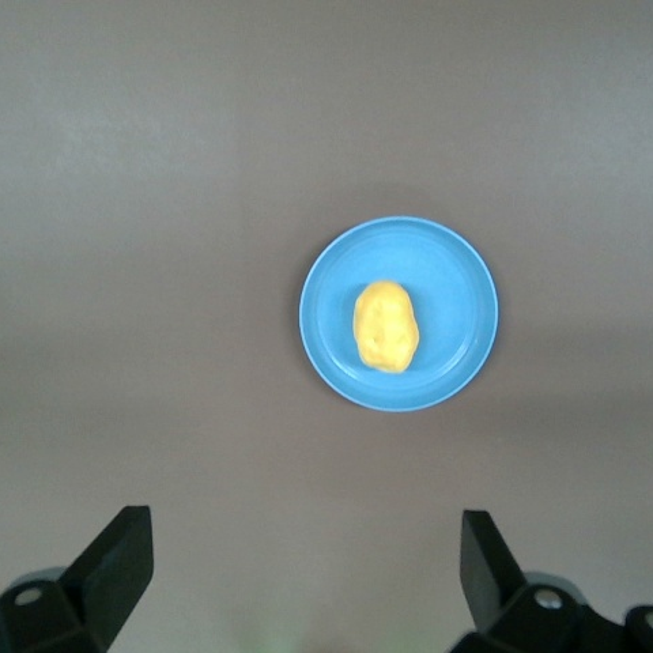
Question: What lateral offset do the fingertips have to make up to be aligned with the bumpy yellow potato located at (384, 325)? A rough figure will do. Say it as you would aloud.
Answer: right: two inches

Question: TCP to the blue plate located at (416, 252), side/vertical/depth components? A rough figure will do. Say it as you would aloud.
Answer: right: three inches, up: four inches and forward: fifteen inches

Question: In the tool frame, what's the up-or-down component of the offset to the bumpy yellow potato located at (384, 325) from the tool axis? A rough figure will do. Say it as you would aloud.
Answer: up: one inch

